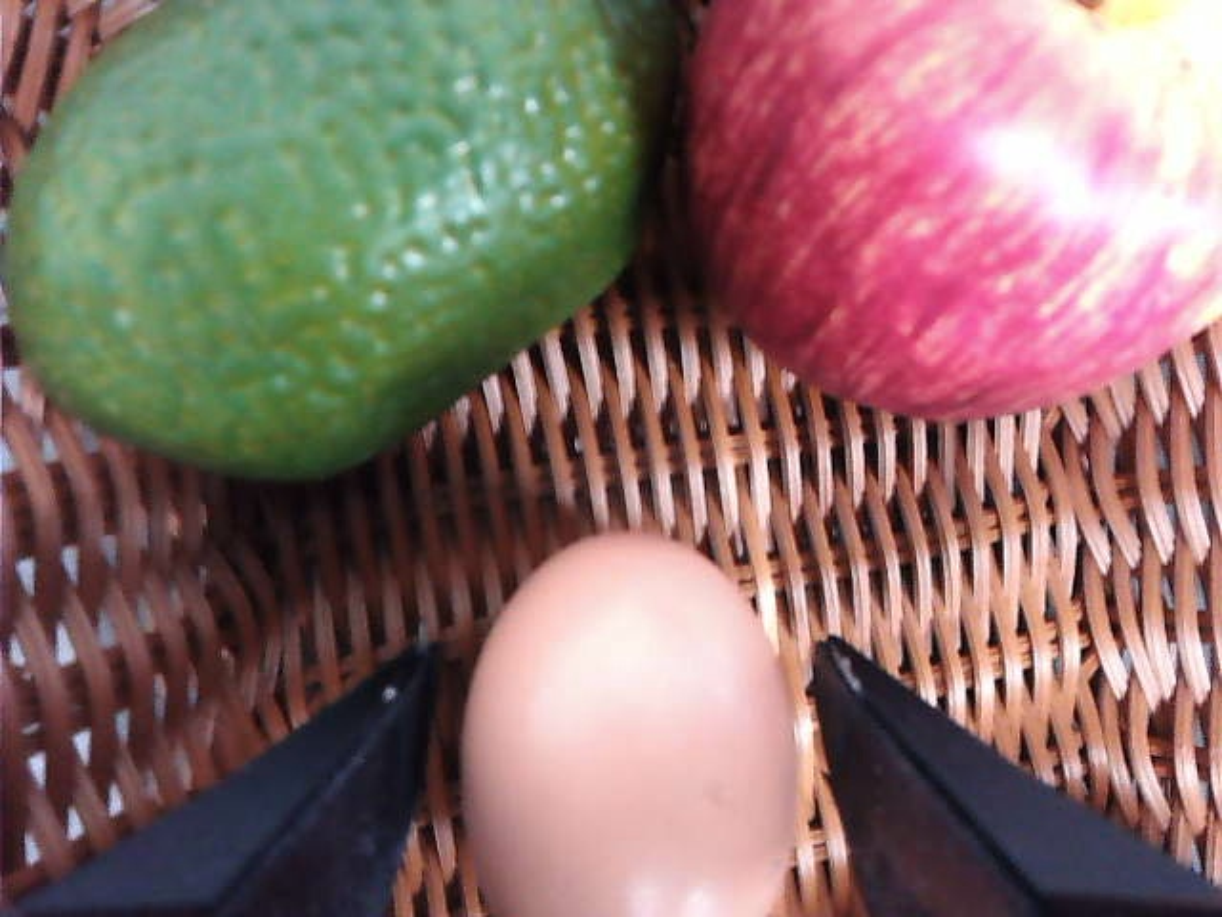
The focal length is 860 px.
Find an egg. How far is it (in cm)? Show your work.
Location: (631, 753)
Edges: (464, 725), (793, 725)
Apparent size = 793 - 464 = 329 px
Actual size ≈ 4.1 cm
Depth = focal length × actual size / apparent size = 860 × 4.1 / 329 = 10.7 cm
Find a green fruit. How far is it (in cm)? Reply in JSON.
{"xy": [298, 214], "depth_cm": 8.1}
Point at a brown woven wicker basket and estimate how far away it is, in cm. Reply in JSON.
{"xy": [1024, 564], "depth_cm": 14.7}
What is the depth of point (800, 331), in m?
0.10
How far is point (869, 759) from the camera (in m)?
0.10
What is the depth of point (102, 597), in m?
0.11
